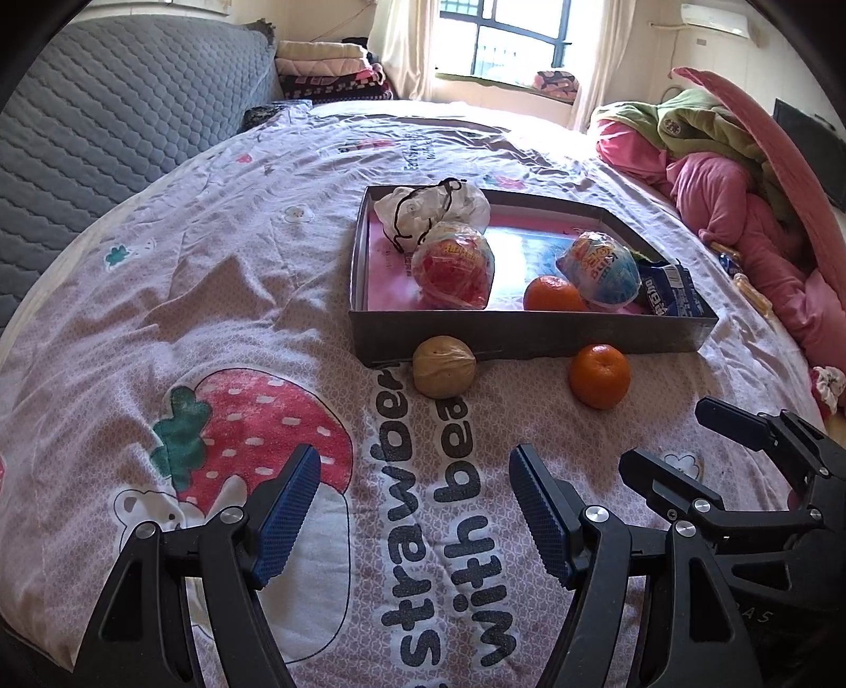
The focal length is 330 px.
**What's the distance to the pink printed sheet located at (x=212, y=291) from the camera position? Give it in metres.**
0.22 metres

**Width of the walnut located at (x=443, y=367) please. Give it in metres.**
0.03 metres

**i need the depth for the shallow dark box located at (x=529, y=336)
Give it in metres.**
0.18 metres

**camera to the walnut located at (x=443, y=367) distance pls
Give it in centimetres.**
16 centimetres

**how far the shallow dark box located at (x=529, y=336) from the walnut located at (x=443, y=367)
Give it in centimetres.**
6 centimetres

